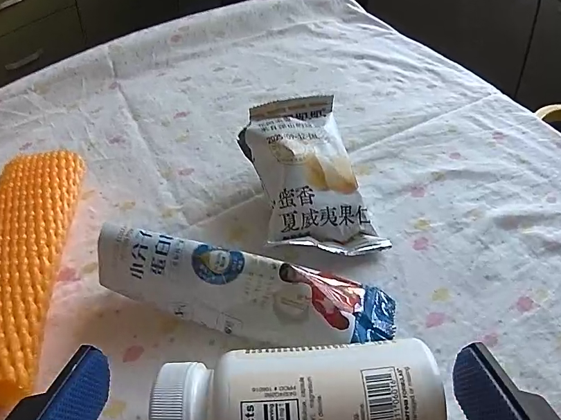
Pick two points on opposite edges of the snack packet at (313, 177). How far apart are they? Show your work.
True size ≈ 4.4 cm
Endpoints: (265, 193), (352, 166)
Apparent size = √((352 − 265)² + (193 − 166)²) = 91 px
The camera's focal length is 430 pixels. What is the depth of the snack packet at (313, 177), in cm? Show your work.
Distance = focal length × true size / apparent size = 430 × 4.4 / 91 = 20.8 cm
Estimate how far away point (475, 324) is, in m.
0.169
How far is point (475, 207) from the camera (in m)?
0.217
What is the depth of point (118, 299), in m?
0.182
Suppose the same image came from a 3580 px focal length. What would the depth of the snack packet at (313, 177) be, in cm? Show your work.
Distance = focal length × true size / apparent size = 3580 × 4.4 / 91 = 173.1 cm
